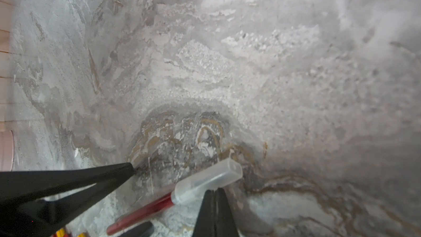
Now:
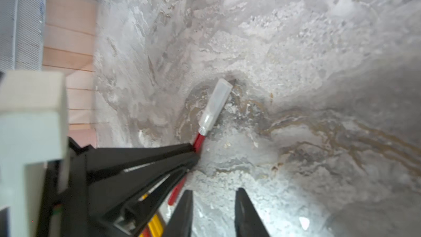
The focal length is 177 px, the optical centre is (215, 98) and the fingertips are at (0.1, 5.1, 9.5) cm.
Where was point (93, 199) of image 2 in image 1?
out of view
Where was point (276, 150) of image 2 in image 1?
[268, 219]
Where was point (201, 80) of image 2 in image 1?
[164, 101]
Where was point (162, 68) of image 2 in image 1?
[109, 73]
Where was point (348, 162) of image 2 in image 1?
out of view
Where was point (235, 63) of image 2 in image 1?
[214, 90]
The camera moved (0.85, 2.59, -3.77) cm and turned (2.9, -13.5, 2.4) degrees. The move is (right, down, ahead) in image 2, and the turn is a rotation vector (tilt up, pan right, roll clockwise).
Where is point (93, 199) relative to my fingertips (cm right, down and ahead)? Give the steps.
Same point in image 1: out of view, so can't triangulate
Estimated depth ≈ 10.4 cm
Right of the camera ≈ -7.2 cm
Down from the camera ≈ 5.5 cm
Offset = (right, down, depth) - fingertips = (-7.2, 5.5, 10.4) - (0.1, 5.1, 9.5) = (-7.3, 0.4, 0.9) cm
Would closing now pinch that exact spot? no
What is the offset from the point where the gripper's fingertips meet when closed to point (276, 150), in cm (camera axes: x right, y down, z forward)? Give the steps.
Same point in image 1: (268, 219)
Lens distortion: small
With the camera's turn undone = (268, 219) rotated by (-2.9, 13.5, -2.4) degrees = (328, 244)
Shift in y = 244 - 150 = 94 px
Pixels from centre = 244 - 98 = 146 px
Depth = (focal length * move down - pixels from centre * move ahead) / shift = (177 * 2.59 - 146 * (-3.77)) / 94 = (458.43 - (-550.42)) / 94 = 1008.85 / 94 = 10.7 cm
Right of the camera ≈ 3.7 cm
Down from the camera ≈ 2.9 cm
Offset = (right, down, depth) - fingertips = (3.7, 2.9, 10.7) - (0.1, 5.1, 9.5) = (3.6, -2.2, 1.2) cm
Would closing now pinch that exact spot? no
